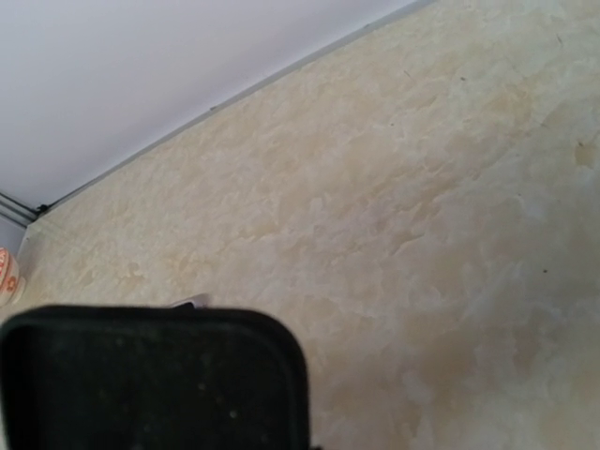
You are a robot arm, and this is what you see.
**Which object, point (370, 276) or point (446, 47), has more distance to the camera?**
point (446, 47)

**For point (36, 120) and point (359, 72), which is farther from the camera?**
point (36, 120)

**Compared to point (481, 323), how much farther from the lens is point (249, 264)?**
approx. 152 mm

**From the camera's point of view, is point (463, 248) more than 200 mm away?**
yes

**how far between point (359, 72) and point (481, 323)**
approx. 290 mm

